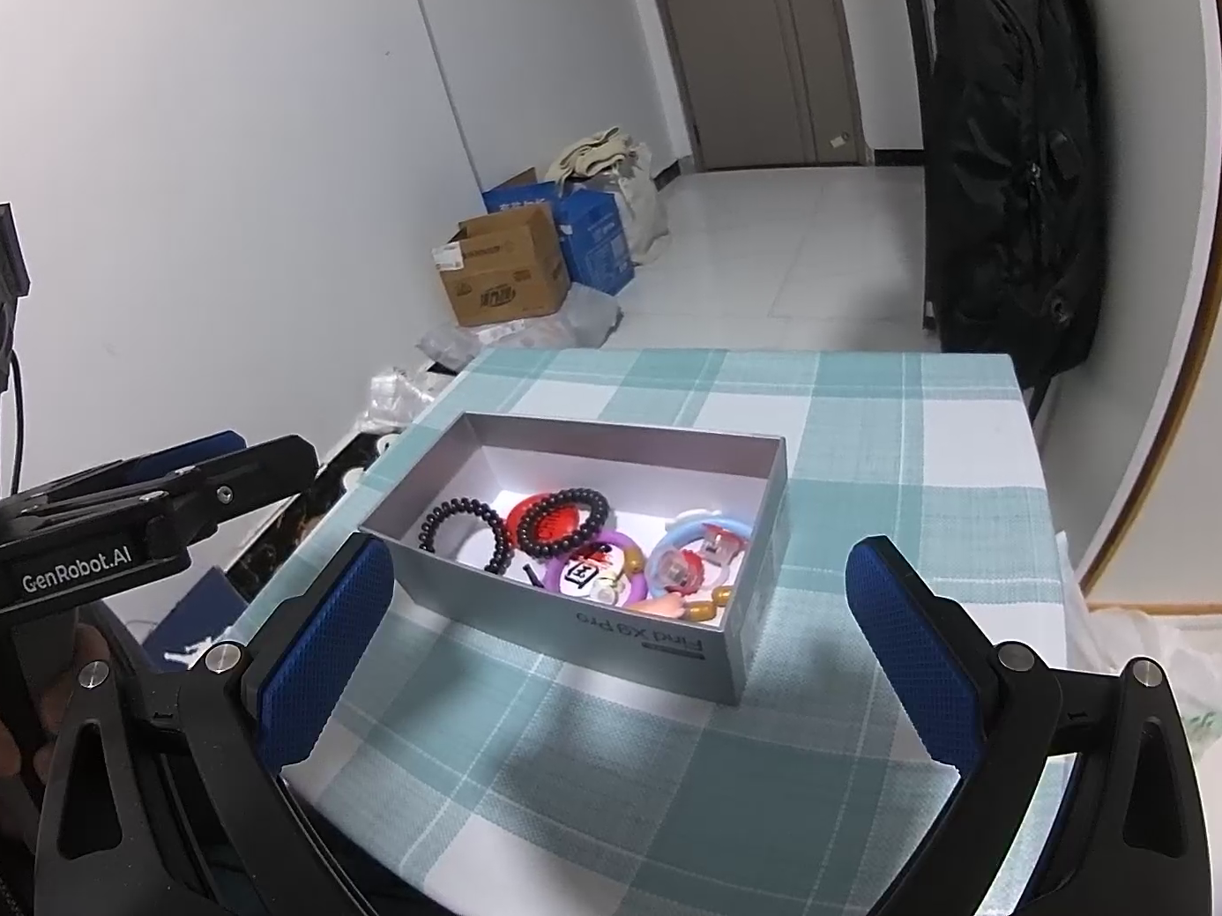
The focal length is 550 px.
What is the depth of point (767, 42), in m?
2.016
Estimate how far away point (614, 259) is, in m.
1.518
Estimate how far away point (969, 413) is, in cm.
27.9
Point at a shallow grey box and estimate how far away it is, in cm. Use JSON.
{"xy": [664, 472], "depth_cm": 26.2}
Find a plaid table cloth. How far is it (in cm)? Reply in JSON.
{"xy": [522, 783], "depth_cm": 17.2}
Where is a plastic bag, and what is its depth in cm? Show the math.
Position in the image: (586, 317)
Edges: (418, 345), (620, 309)
Size in pixels = √((620 − 418)² + (345 − 309)²) = 205 px
Real size ≈ 50.6 cm
Distance = focal length × real size ÷ size in pixels = 550 × 50.6 ÷ 205 = 135.8 cm
